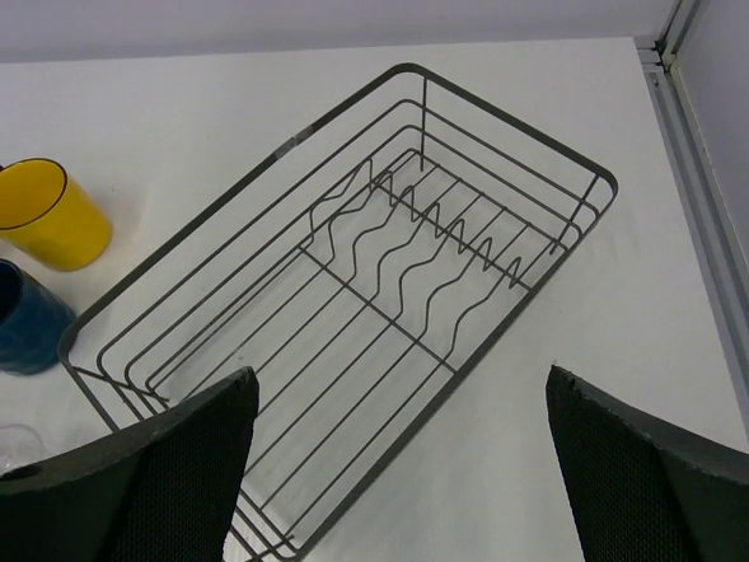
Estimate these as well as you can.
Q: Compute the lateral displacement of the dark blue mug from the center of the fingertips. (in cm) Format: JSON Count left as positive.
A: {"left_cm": 32.6}
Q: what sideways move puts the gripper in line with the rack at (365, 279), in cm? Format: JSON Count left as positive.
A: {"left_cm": 3.5}
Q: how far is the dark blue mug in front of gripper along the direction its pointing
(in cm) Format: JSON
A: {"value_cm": 19.8}
